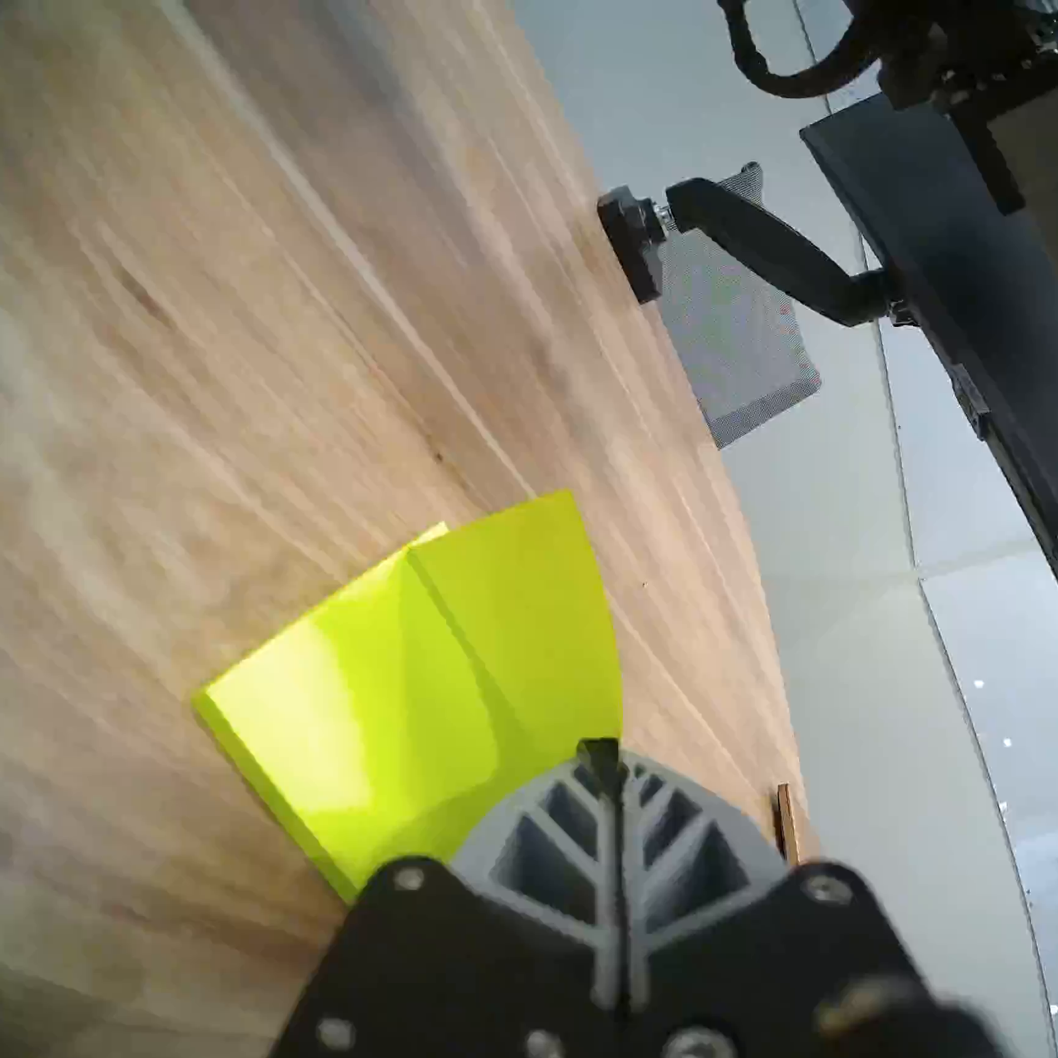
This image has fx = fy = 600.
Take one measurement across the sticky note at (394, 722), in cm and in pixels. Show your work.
True size ~ 7.7 cm
Endpoints: (269, 812), (600, 574)
Size in the image = sqrt((600 - 269)**2 + (812 - 574)**2) = 408 px
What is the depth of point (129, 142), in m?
0.090
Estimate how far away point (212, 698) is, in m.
0.088
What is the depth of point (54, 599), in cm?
7.0
